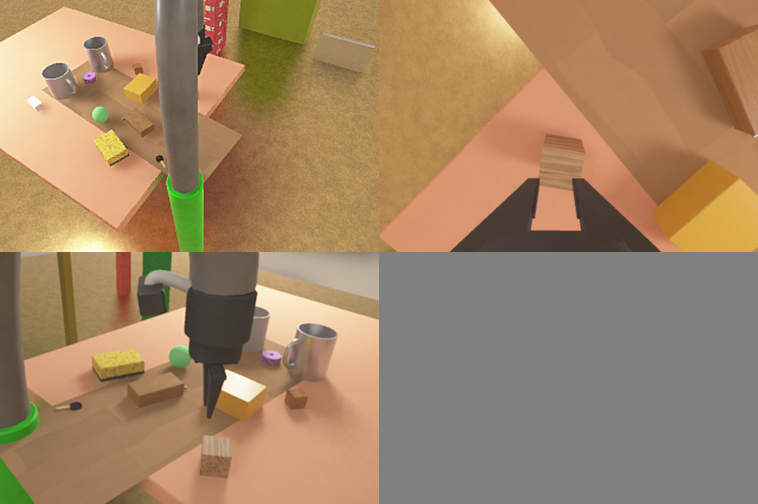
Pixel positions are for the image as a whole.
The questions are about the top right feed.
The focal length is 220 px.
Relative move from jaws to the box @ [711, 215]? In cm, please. 14 centimetres to the right; 6 centimetres down; 5 centimetres forward
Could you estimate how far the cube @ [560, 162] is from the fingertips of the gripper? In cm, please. 6 centimetres
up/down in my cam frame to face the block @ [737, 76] up
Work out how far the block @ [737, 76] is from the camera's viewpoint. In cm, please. 20 centimetres
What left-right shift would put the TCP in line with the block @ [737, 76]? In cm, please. 16 centimetres to the right
